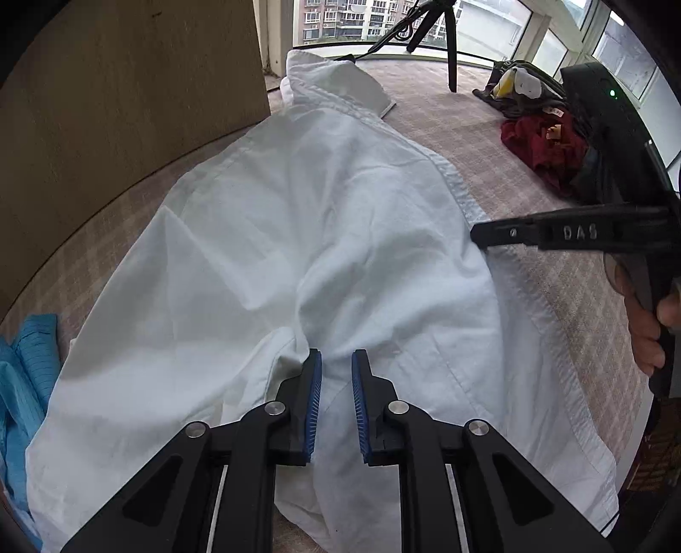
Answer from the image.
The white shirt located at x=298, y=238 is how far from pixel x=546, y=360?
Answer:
Estimated: 19.3 cm.
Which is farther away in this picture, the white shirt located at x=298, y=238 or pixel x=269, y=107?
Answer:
Pixel x=269, y=107 is the farther one.
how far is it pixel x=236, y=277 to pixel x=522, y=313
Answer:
19.0 cm or so.
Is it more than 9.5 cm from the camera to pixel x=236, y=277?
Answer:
Yes.
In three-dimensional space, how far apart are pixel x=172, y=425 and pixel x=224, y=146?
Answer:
It comes to 22.7 cm.
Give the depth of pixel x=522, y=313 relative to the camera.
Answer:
It's roughly 15.0 cm from the lens.
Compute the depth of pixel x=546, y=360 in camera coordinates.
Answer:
About 13.6 cm.
